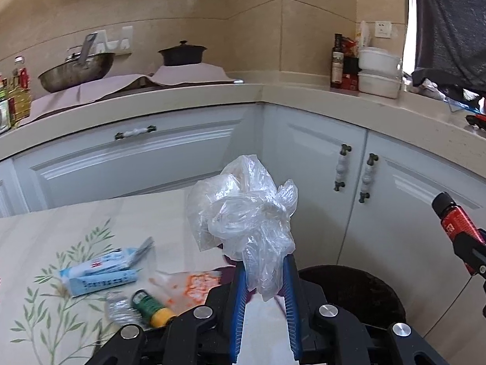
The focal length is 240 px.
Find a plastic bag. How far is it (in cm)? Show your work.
Pixel: (238, 209)
Endpoints: (204, 180), (291, 252)
Apparent span = sqrt((291 - 204)**2 + (252 - 180)**2) = 113 px
Physical span ~ 5.8 cm
Depth = focal length * physical span / apparent span = 240 * 5.8 / 113 = 12.3 cm
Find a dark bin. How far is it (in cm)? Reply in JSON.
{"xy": [362, 294], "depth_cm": 49.7}
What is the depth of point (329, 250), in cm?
68.6
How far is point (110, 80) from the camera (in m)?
0.535
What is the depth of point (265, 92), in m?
0.694
